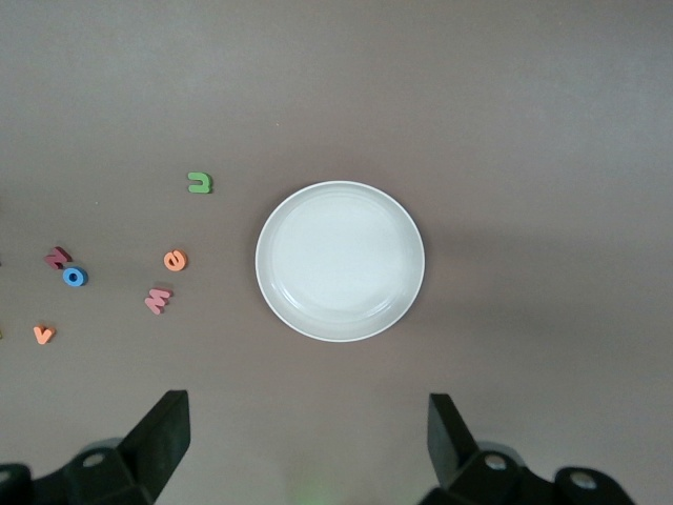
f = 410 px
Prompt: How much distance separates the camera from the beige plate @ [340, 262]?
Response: 49.7 cm

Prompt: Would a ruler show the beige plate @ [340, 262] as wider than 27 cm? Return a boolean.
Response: false

